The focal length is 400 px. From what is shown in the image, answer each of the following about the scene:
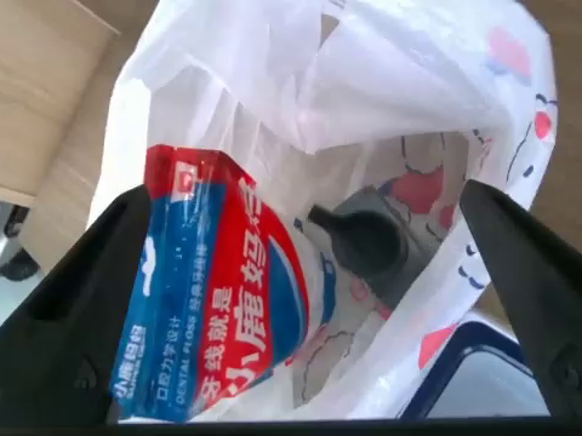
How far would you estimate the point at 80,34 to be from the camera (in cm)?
51.5

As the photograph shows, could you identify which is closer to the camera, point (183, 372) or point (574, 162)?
point (183, 372)

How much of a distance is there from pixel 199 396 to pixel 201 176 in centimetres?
11.2

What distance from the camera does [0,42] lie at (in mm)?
459

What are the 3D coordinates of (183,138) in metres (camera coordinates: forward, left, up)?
(0.223, 0.061, 0.045)

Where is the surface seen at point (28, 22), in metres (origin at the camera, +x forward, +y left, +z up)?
(0.469, 0.323, 0.241)

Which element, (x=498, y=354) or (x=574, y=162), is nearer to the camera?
(x=498, y=354)

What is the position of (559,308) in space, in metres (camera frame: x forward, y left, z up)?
(0.081, -0.054, -0.018)

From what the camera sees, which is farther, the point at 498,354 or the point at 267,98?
the point at 267,98

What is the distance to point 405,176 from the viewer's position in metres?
0.299

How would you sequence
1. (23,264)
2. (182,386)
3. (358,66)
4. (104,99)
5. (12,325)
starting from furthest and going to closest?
(23,264), (104,99), (358,66), (182,386), (12,325)

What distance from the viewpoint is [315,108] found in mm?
281

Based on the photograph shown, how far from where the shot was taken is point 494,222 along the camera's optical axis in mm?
102

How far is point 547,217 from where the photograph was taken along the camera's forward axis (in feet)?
0.870

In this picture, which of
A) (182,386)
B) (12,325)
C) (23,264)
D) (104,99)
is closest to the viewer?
(12,325)

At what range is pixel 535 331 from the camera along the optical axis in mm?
90

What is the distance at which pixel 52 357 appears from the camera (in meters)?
0.065

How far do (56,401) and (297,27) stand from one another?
0.240 m

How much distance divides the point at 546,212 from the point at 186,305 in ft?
0.774

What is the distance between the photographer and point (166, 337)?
18.9 centimetres

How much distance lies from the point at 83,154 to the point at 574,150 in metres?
0.525

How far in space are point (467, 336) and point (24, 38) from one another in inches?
22.61

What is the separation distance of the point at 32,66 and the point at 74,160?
13.0 centimetres
